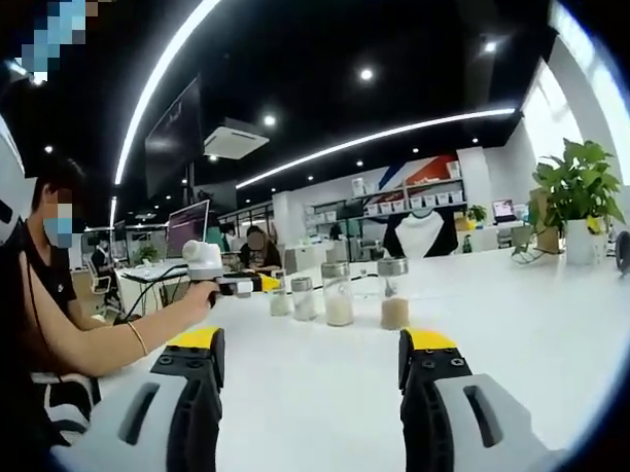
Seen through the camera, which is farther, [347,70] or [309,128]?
[309,128]

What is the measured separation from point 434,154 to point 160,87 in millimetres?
5510

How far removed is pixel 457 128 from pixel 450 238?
425.0cm

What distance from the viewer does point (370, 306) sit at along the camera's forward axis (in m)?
0.469

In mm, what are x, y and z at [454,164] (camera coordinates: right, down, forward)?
(3128, -1604, 3954)

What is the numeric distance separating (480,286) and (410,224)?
80.5cm

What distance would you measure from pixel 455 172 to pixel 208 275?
200.93 inches

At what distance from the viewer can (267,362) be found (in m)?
0.278

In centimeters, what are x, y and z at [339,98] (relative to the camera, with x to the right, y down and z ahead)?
(37.3, -208.6, 280.5)

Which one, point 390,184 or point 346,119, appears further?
point 390,184

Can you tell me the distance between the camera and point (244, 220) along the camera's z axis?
5.689 m

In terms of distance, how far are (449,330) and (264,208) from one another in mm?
5699

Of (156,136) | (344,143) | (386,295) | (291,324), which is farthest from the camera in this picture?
(344,143)

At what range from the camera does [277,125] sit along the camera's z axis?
3.398m

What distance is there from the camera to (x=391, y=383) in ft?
0.640

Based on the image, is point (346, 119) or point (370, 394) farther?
point (346, 119)

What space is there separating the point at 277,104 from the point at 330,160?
2.695 metres

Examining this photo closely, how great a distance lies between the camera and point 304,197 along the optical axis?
5818 mm

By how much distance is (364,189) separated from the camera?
5.350 metres

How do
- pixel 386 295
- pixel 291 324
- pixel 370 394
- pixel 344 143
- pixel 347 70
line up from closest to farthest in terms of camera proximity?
pixel 370 394, pixel 386 295, pixel 291 324, pixel 347 70, pixel 344 143

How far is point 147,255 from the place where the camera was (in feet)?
7.607

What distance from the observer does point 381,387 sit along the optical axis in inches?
7.56

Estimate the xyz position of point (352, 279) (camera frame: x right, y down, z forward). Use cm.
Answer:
(13.6, 15.7, 77.2)
